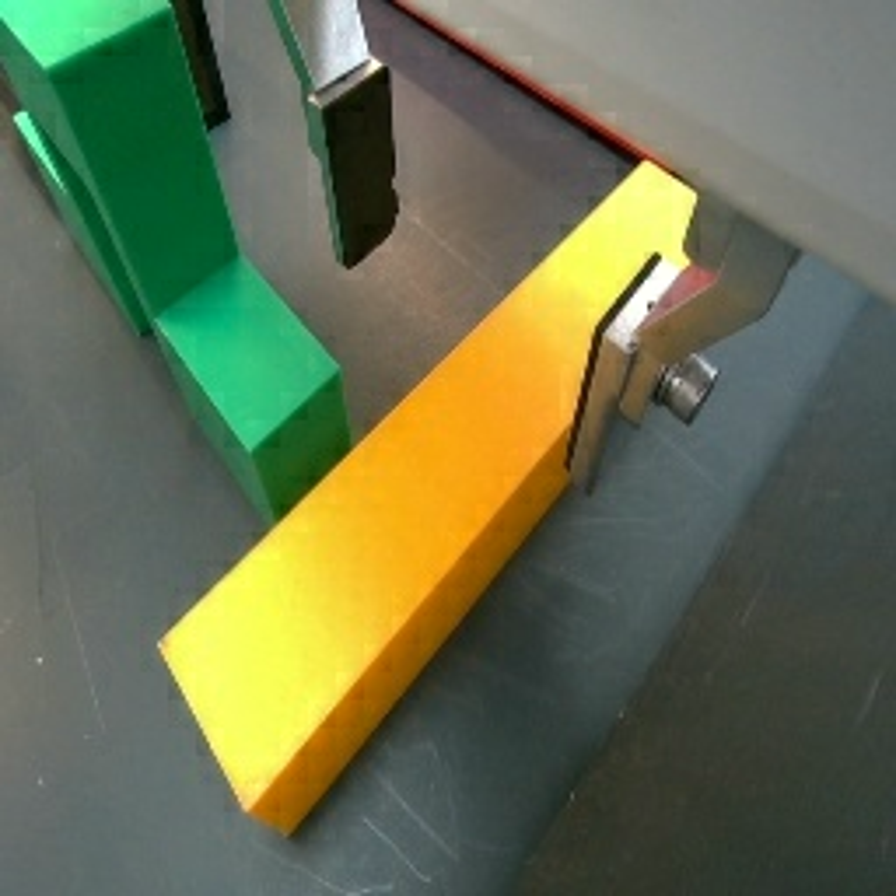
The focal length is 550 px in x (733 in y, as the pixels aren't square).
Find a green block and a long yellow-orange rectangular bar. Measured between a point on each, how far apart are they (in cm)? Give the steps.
Green block: at (267, 393), depth ~ 14.5 cm
Long yellow-orange rectangular bar: at (288, 663), depth ~ 12.2 cm
Difference in the image plane ~ 4.9 cm
Depth difference = 14.5 - 12.2 = 2.3 cm
Straight-line distance = sqrt(difference in the image plane**2 + depth difference**2) = sqrt(4.9**2 + 2.3**2) = 5.4 cm
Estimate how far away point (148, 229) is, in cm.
14.4
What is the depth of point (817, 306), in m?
0.221
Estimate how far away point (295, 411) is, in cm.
14.3
